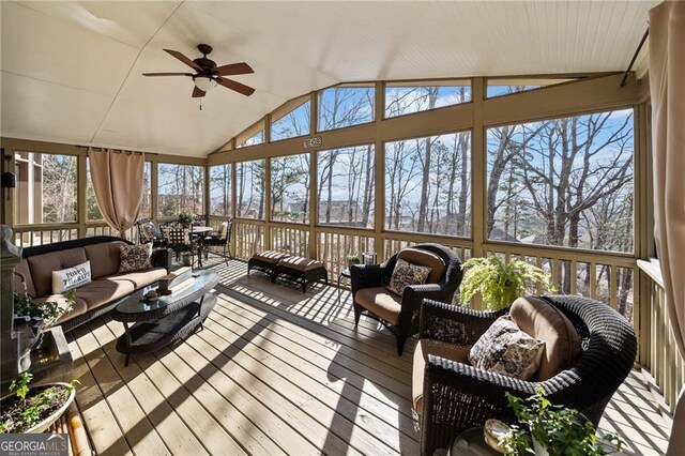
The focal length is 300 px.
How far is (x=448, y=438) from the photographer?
59.5 inches

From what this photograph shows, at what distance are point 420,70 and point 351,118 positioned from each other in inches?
59.0

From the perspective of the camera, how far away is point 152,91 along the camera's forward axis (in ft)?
16.3

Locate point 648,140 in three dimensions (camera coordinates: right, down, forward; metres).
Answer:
(2.68, -0.76, 2.63)

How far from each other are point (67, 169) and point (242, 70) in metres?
5.25

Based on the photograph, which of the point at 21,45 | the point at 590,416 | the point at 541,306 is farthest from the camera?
the point at 21,45

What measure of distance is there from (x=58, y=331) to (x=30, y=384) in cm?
79

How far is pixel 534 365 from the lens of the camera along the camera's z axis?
157 centimetres

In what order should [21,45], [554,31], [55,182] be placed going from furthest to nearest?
1. [55,182]
2. [21,45]
3. [554,31]

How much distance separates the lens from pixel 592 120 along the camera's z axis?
118 inches

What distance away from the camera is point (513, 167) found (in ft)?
11.5

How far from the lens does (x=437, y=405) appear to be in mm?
1512

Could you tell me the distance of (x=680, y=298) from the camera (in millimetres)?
1306

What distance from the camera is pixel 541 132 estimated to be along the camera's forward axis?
330 centimetres

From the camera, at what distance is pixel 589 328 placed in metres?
1.58

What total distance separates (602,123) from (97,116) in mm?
7372

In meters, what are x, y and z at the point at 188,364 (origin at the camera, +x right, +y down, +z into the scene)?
(-1.40, 1.24, 2.74)

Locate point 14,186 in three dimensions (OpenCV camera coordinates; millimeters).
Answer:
(-5587, -702, 5113)

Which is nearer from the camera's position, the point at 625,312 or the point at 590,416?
the point at 590,416

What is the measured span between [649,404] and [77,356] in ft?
15.9

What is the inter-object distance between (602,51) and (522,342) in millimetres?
2568

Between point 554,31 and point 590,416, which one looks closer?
point 590,416

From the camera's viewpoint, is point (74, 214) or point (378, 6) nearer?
point (378, 6)
